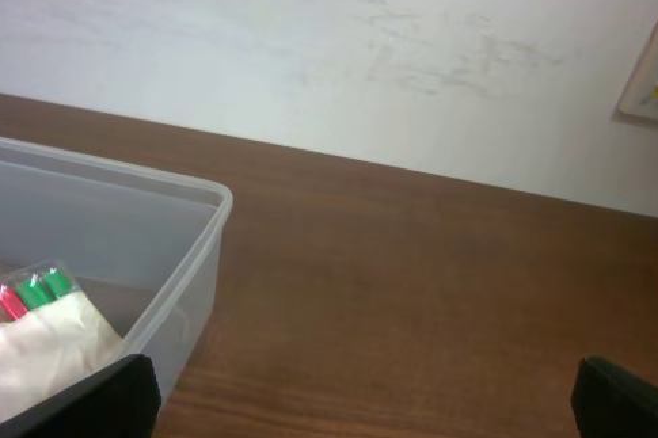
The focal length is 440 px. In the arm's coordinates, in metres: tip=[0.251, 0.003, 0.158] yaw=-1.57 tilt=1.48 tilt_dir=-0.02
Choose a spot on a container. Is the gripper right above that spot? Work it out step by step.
Container: at (37, 202)
Going straight down, the gripper lands: below the picture
Error right in the picture ≈ -0.213 m
Error up in the picture ≈ 0.202 m
Picture right, in the arm's axes = (cos(yaw), sin(yaw)) = (cos(-1.57), sin(-1.57)) = (0.001, -1.000)
Picture up, in the arm's axes = (-sin(yaw), cos(yaw)) = (1.000, 0.001)
Move = error right * picture right + error up * picture up = -0.213 * (0.001, -1.000) + 0.202 * (1.000, 0.001) = (0.202, 0.213) m
Target = tip + move = (0.251, 0.003) + (0.202, 0.213) = (0.453, 0.216) m
Length of the move = sqrt(0.202^2 + 0.213^2) = 0.294 m
Lined up (within 0.02 m)? 0.294 >= 0.02, so no
